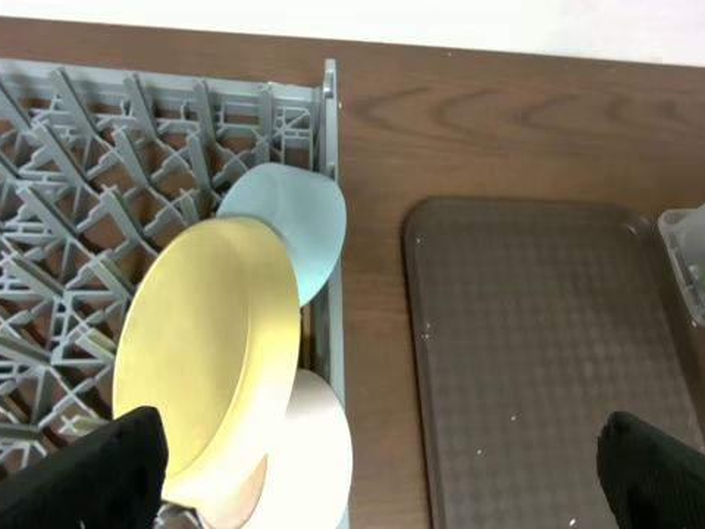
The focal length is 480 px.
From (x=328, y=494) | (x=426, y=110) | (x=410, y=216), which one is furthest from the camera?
(x=426, y=110)

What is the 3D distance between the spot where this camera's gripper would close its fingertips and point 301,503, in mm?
213

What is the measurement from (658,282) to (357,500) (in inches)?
15.35

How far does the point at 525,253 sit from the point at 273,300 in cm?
31.7

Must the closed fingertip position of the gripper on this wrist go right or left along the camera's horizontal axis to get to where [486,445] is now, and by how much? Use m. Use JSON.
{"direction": "right", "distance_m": 0.112}

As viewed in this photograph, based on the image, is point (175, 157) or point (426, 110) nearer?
point (175, 157)

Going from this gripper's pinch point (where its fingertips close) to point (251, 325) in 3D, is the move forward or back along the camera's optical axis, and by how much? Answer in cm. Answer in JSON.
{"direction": "forward", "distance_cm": 16.2}

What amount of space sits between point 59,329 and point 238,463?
0.229 m

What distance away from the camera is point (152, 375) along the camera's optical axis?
311 millimetres

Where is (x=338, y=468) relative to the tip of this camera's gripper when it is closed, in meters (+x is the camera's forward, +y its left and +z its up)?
(0.195, 0.014, -0.090)

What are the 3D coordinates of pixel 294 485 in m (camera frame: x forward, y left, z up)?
(0.276, 0.033, -0.127)

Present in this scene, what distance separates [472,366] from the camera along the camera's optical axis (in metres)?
0.434

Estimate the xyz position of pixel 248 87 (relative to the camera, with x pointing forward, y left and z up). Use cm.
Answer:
(47.8, 10.1, 17.5)

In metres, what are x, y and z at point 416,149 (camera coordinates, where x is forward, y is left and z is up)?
(0.520, -0.071, 0.126)

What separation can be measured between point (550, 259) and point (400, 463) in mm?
258

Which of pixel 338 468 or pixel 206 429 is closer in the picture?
pixel 206 429

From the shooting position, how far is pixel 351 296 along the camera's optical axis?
44.5 cm

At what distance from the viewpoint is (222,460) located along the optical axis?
25.3 centimetres

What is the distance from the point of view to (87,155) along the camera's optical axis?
0.444m

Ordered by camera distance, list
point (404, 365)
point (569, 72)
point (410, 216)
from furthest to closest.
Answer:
point (569, 72) → point (410, 216) → point (404, 365)

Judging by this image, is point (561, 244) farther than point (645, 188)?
No

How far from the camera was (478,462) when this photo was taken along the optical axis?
40.4 centimetres

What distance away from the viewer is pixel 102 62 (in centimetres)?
50.1

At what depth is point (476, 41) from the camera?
22.85 inches

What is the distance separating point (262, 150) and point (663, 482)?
442 millimetres

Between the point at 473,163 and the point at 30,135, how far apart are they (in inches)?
16.98

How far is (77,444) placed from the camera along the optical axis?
77 mm
